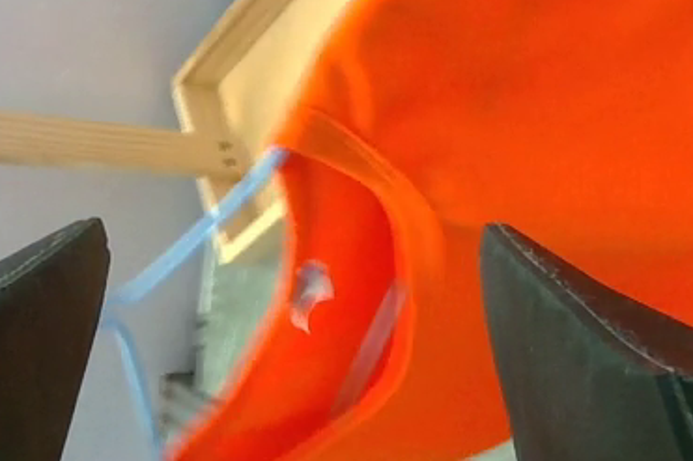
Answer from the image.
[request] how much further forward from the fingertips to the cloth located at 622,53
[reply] 5.1 inches
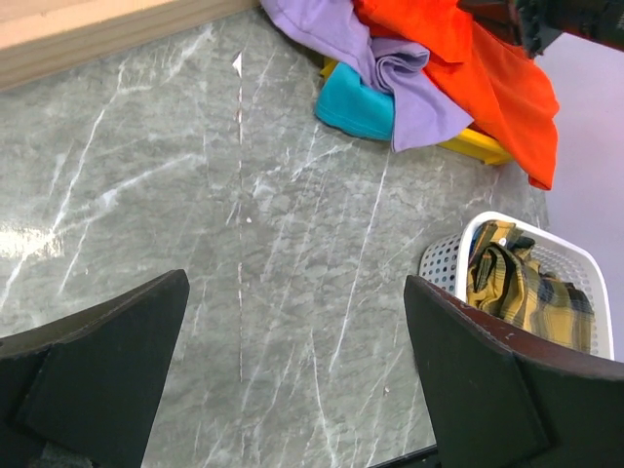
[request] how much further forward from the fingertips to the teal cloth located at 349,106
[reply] 10.9 inches
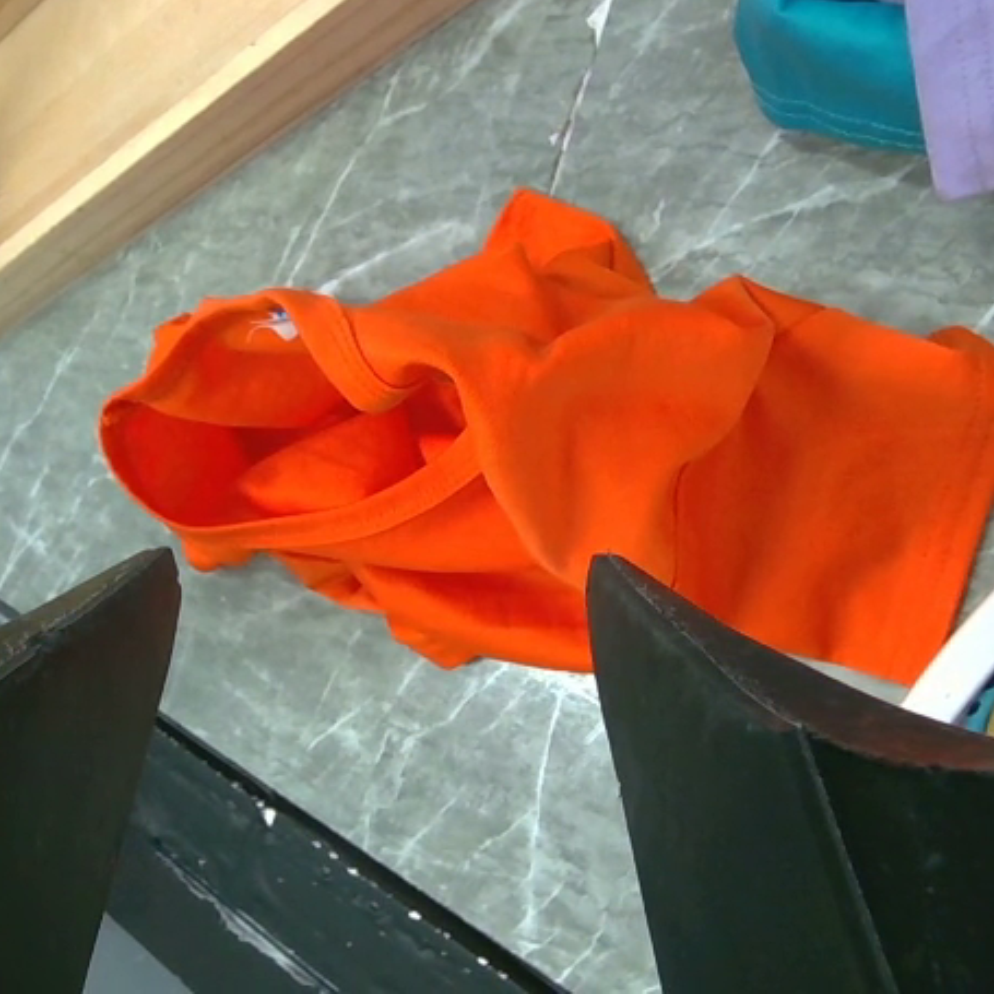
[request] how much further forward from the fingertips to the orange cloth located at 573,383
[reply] 3.3 inches
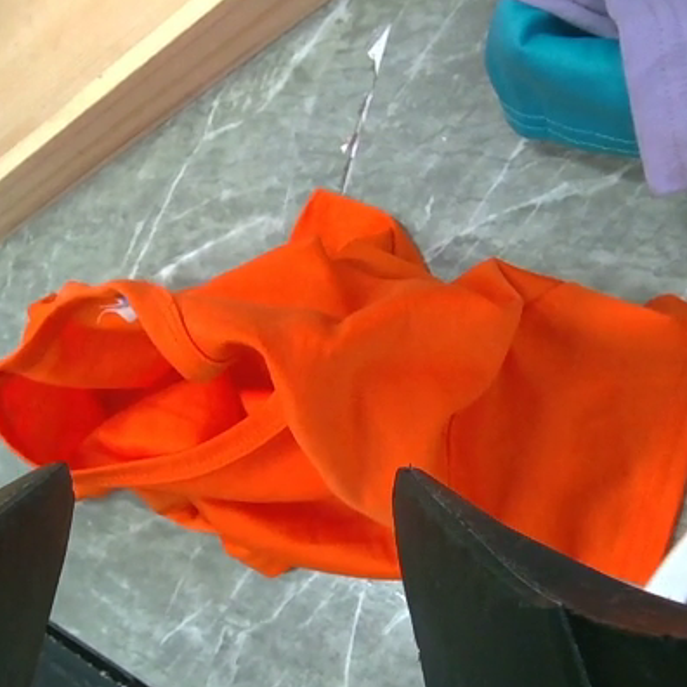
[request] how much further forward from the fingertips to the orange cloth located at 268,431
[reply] 4.1 inches
